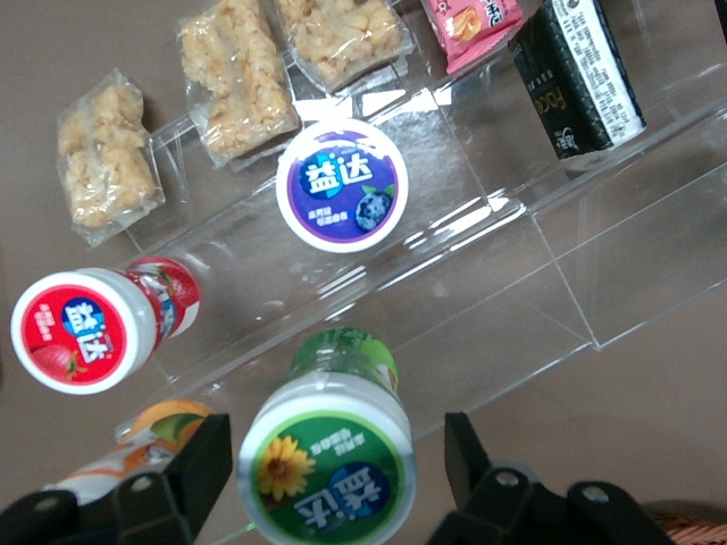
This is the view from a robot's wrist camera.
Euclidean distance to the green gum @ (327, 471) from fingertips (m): 0.027
